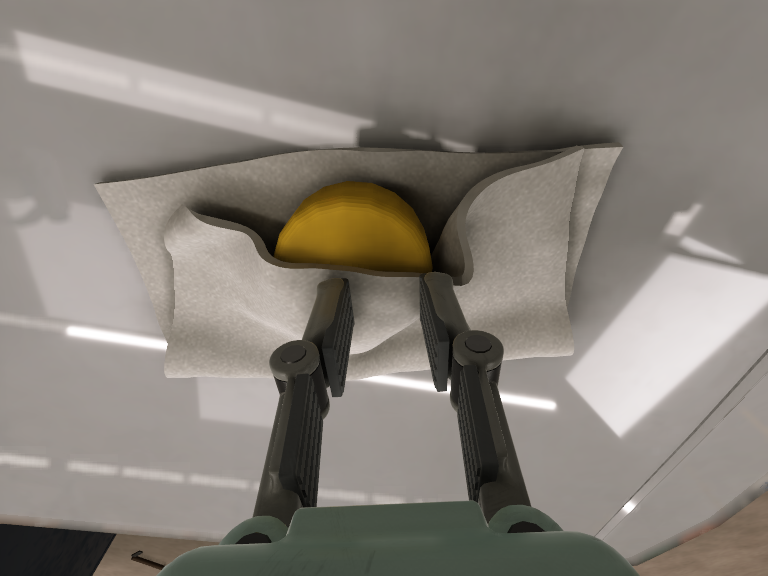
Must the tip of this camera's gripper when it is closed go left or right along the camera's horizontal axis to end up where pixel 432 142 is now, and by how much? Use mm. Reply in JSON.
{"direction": "right", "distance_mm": 21}

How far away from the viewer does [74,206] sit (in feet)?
0.542

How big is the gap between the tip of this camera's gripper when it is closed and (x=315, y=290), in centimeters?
3.4

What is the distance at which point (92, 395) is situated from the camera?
0.235m

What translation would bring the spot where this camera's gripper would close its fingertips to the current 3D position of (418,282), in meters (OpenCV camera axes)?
(0.014, -0.015, 0.009)

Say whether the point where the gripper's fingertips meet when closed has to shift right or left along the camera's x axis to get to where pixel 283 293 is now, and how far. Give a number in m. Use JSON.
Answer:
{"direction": "left", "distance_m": 0.045}

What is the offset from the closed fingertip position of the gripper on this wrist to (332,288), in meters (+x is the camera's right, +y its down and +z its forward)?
(-0.021, -0.012, -0.003)

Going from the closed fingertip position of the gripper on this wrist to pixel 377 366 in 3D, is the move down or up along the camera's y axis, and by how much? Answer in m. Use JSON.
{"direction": "down", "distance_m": 0.034}

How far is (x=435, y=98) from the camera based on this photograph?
143 millimetres

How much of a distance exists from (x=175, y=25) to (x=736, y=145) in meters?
0.247

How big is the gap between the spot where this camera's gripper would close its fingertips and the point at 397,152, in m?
0.073

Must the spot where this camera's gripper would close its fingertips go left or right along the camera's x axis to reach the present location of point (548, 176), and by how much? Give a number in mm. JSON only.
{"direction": "right", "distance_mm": 71}

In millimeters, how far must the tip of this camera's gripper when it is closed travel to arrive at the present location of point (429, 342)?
22

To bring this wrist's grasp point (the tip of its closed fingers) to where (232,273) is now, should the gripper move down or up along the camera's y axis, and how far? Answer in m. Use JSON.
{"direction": "up", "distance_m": 0.020}

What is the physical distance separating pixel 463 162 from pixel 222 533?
41.8 centimetres

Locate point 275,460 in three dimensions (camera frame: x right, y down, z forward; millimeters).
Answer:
(-24, 38, 74)

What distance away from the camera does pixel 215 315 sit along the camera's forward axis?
18.9 cm

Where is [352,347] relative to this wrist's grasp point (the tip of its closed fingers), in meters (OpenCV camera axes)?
(-0.017, 0.018, 0.035)

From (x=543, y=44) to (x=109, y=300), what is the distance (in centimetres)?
25.4

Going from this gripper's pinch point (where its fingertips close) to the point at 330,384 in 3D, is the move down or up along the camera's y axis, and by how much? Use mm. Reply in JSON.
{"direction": "down", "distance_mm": 20}
